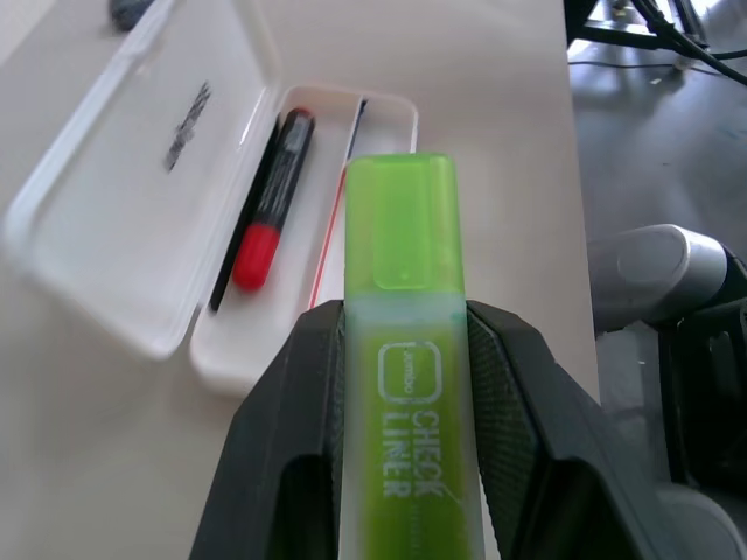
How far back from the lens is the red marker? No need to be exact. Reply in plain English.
Its depth is about 23 cm.

